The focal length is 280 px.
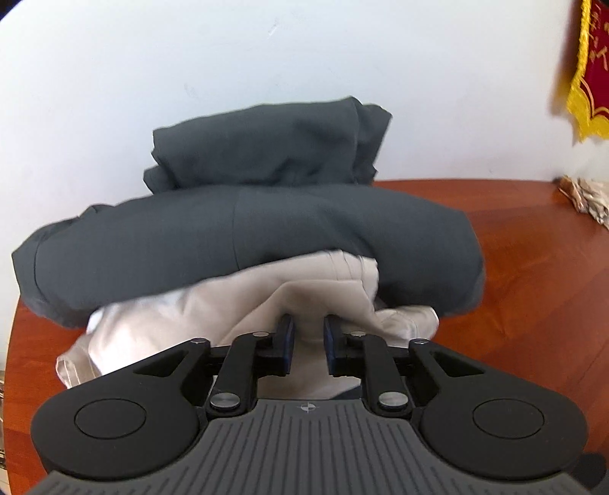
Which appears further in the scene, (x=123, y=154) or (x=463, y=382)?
(x=123, y=154)

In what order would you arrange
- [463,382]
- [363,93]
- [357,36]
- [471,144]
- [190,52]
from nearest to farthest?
[463,382] → [190,52] → [357,36] → [363,93] → [471,144]

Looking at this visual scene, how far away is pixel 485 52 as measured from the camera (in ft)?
1.272

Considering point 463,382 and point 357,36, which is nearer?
point 463,382

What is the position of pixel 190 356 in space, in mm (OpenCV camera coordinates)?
(-37, 33, 80)

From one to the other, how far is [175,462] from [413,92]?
22.12 inches

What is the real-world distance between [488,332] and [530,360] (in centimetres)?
9.1

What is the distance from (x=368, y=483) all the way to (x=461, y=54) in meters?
0.611

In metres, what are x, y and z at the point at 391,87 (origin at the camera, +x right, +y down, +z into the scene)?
(0.143, -0.284, 0.423)

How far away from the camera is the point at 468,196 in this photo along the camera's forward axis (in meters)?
0.579

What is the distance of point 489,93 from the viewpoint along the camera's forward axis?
1.528ft

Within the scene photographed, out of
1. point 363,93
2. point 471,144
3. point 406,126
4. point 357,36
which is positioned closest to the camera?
point 357,36

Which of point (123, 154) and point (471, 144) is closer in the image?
point (123, 154)

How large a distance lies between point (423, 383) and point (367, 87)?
46.8 cm

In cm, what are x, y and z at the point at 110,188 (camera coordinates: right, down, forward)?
(-33.8, -10.8, 39.4)

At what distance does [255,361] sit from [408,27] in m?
0.509

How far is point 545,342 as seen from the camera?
13.00 inches

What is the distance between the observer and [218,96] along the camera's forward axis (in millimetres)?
360

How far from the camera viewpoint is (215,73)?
0.333m

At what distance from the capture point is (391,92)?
1.408 feet

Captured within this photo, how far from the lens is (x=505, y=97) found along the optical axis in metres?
0.481

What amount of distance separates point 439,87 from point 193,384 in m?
0.580

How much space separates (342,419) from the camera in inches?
2.14
